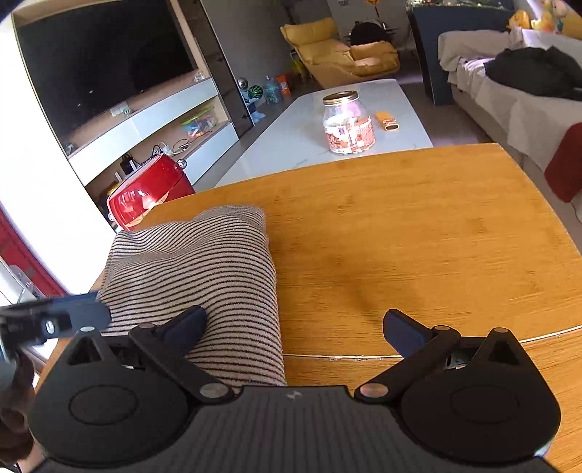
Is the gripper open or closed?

Open

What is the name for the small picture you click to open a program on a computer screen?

An icon

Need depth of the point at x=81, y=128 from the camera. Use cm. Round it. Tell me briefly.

It's 122 cm away.

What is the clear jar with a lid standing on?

The jar is standing on the white table behind the wooden one.

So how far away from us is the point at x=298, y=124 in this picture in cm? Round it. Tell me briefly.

That's 96 cm.

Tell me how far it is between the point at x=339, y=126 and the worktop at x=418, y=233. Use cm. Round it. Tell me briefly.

I get 46 cm.

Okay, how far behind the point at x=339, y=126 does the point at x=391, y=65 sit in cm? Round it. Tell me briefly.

Estimated 119 cm.

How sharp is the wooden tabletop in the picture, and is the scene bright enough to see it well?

The tabletop is fairly sharp and lit well enough for its wood grain to show.

